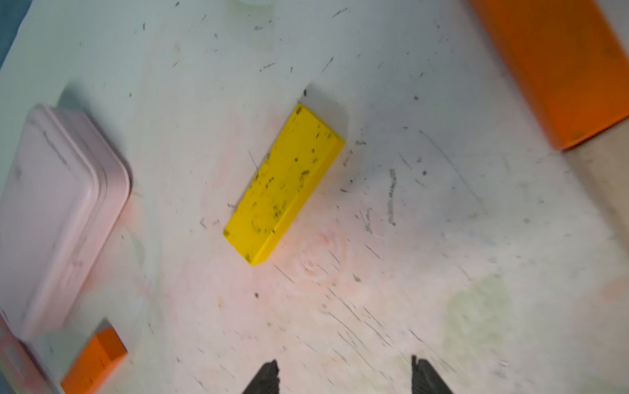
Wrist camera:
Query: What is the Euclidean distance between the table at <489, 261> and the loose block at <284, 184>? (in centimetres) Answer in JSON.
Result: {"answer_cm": 11.4}
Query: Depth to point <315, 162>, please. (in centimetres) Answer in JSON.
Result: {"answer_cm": 14.7}
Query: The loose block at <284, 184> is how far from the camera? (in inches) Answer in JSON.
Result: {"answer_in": 6.1}
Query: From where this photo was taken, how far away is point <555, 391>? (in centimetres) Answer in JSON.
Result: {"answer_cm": 11.0}
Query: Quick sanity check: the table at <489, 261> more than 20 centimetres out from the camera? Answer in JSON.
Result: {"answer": false}
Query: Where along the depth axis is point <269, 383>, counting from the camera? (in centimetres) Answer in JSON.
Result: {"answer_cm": 8.0}
